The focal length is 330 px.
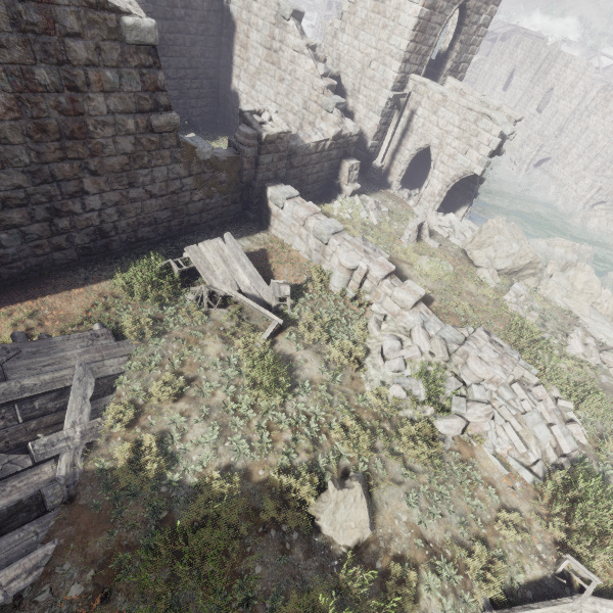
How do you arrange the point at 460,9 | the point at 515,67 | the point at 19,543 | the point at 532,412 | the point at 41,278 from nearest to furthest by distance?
the point at 19,543
the point at 532,412
the point at 41,278
the point at 460,9
the point at 515,67

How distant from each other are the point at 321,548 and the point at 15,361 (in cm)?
660

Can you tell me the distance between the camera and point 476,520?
6590 millimetres

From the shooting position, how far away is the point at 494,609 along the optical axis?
18.6 feet

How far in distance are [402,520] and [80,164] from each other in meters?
10.6

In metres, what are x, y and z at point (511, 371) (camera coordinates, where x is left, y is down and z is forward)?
(-5.26, 1.66, 8.42)

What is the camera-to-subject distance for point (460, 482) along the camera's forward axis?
7.08m

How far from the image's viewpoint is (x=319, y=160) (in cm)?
1391

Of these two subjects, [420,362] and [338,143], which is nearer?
[420,362]

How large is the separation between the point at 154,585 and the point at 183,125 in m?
21.0

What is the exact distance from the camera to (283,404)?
24.7 ft

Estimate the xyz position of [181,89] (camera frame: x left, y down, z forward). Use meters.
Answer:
(6.63, -11.51, 17.11)

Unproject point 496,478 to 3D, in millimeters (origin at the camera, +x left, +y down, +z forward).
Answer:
(-4216, 3827, 7348)

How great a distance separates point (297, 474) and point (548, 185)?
41886 millimetres

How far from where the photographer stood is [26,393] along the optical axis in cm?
597

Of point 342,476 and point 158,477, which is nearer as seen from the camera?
point 158,477

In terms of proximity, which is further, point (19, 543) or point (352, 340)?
point (352, 340)

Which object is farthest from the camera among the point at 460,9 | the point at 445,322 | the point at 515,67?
the point at 515,67

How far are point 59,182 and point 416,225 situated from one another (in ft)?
39.9

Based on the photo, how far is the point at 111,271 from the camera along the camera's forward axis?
9.55 meters

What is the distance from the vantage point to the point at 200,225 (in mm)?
11727

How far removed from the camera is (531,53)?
4031 cm

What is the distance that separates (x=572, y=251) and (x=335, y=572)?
2533 cm
